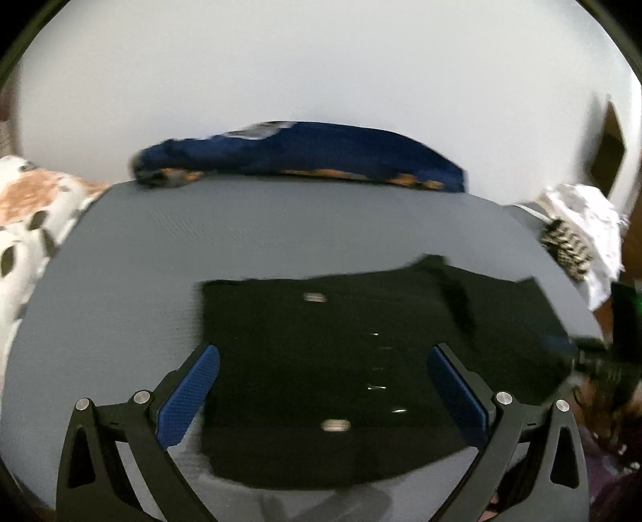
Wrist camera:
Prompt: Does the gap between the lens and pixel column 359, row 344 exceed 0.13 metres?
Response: Yep.

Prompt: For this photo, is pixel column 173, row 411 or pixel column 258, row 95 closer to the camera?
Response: Pixel column 173, row 411.

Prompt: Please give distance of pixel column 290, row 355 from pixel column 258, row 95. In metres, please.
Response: Approx. 0.525 metres.

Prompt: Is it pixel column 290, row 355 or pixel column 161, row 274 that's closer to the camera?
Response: Pixel column 290, row 355.

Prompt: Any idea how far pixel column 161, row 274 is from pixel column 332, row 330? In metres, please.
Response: Approx. 0.215 metres.

